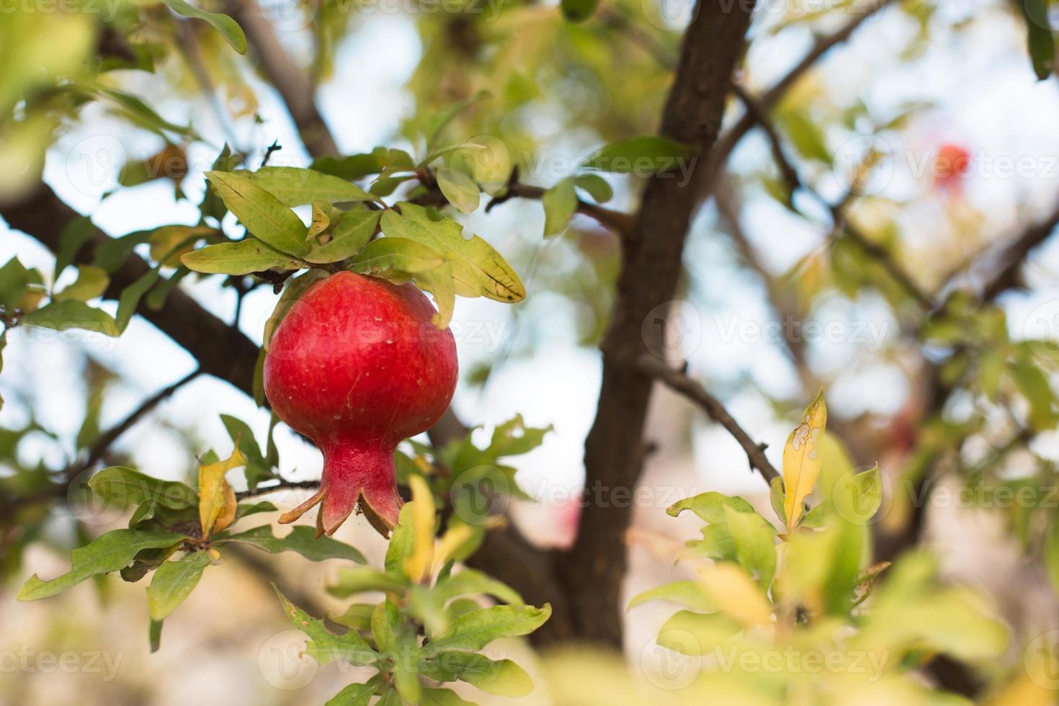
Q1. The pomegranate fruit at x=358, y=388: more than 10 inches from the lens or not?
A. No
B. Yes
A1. B

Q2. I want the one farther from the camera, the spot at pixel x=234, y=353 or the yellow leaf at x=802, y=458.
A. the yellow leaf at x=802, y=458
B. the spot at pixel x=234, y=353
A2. B

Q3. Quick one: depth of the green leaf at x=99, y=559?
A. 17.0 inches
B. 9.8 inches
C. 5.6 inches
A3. A

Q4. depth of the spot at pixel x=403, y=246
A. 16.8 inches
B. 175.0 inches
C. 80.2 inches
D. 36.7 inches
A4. A

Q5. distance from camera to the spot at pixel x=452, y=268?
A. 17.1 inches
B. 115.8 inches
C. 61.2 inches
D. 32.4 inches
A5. A

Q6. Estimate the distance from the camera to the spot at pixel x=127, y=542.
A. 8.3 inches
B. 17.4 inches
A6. B

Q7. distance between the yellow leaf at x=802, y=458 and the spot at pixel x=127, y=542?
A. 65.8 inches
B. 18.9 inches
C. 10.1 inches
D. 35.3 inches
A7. C

